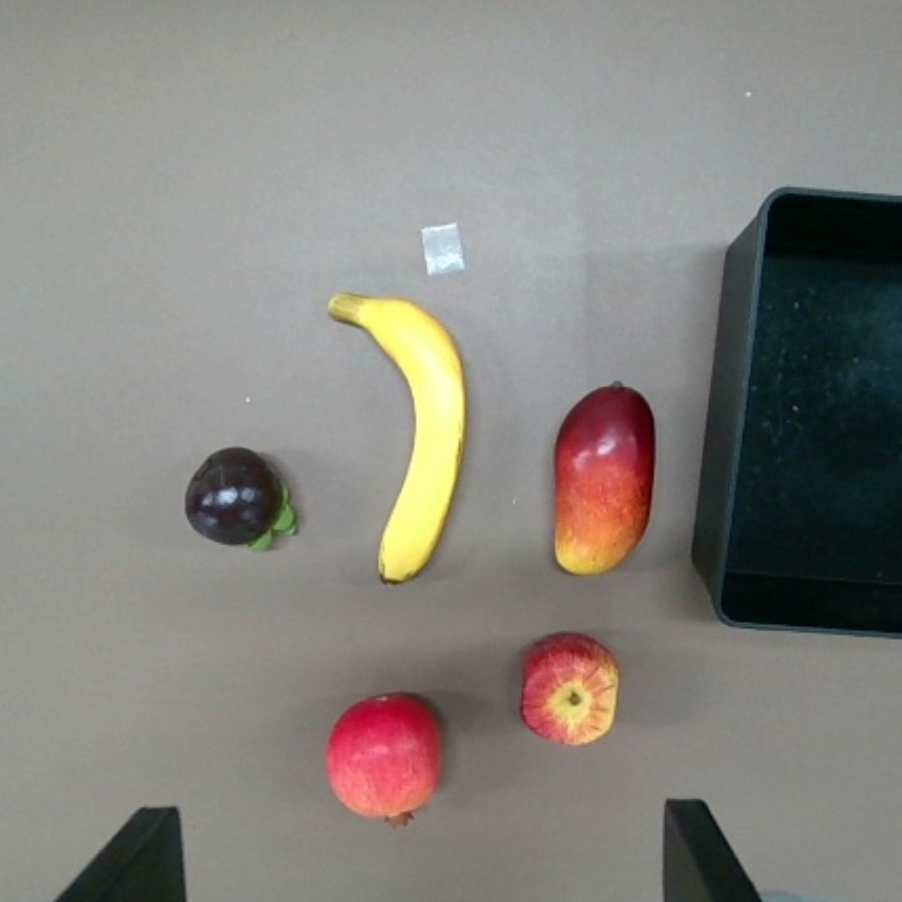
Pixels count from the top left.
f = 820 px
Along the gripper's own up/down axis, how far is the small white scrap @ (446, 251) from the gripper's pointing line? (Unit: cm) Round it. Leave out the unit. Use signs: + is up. 20
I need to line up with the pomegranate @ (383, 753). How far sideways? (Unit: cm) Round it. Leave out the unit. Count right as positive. -5
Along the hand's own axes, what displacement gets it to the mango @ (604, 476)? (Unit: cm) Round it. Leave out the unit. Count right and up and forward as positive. [9, 6, 34]
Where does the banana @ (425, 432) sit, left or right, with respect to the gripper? left
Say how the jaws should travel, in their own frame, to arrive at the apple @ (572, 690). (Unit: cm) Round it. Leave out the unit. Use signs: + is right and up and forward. [7, -8, 34]
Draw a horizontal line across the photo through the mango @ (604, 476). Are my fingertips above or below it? below
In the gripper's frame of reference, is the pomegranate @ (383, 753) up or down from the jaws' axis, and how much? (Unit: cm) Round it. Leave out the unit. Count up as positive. -12
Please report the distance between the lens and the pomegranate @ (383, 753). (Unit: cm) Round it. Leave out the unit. 52
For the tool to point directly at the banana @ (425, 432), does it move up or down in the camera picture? up
